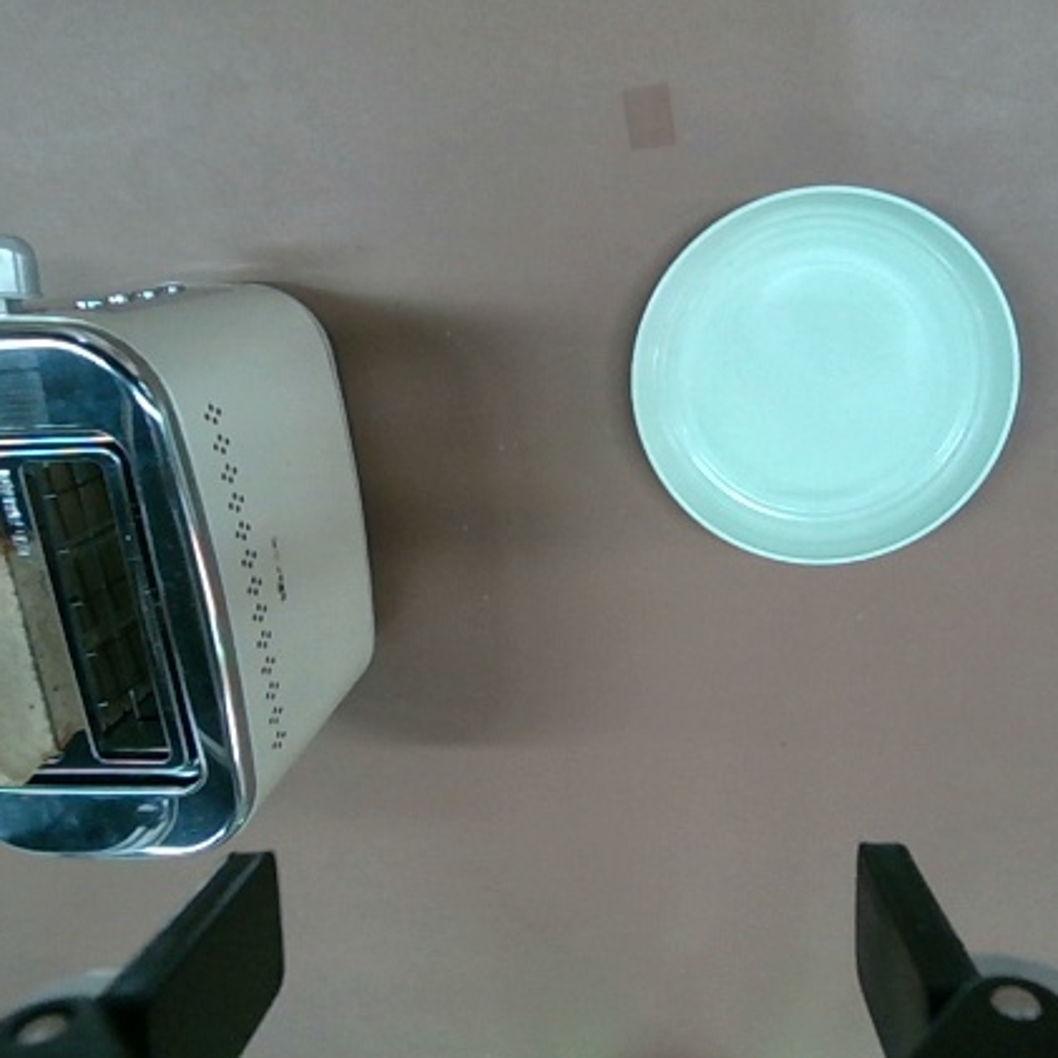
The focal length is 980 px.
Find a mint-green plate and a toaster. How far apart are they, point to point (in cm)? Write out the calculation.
Mint-green plate: at (825, 350), depth ≈ 51.9 cm
Toaster: at (152, 438), depth ≈ 38.3 cm
Gap across the image ≈ 29.7 cm
Depth gap = 51.9 - 38.3 = 13.6 cm
Total distance = √(gap across the image² + depth gap²) = √(29.7² + 13.6²) = 32.7 cm
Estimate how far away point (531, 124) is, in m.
0.504
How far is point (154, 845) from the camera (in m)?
0.446
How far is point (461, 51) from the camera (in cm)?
49.7
